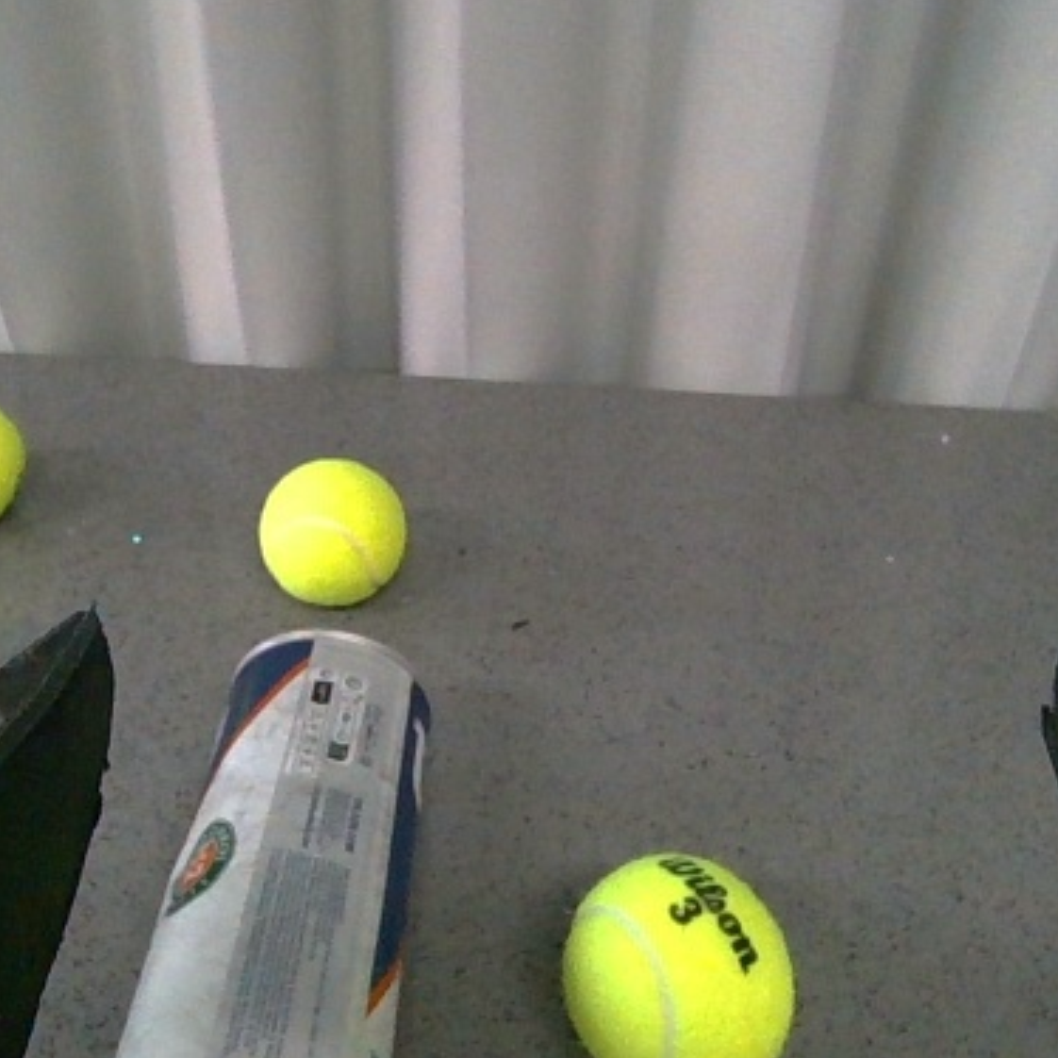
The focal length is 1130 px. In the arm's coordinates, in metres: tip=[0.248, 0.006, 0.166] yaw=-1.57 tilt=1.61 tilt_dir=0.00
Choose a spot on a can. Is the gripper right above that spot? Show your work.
Can: at (298, 858)
Spot straight below the gripper: below the image
Error right in the image ~ -0.061 m
Error up in the image ~ 0.145 m
Image right, in the arm's axes = (cos(yaw), sin(yaw)) = (cos(-1.57), sin(-1.57)) = (0.001, -1.000)
Image up, in the arm's axes = (-sin(yaw), cos(yaw)) = (1.000, 0.001)
Move = error right * image right + error up * image up = -0.061 * (0.001, -1.000) + 0.145 * (1.000, 0.001) = (0.145, 0.061) m
New position = tip + move = (0.248, 0.006) + (0.145, 0.061) = (0.393, 0.067) m
Distance to move = sqrt(0.145**2 + 0.061**2) = 0.157 m
Lined up (within 0.02 m)? 0.157 >= 0.02, so no
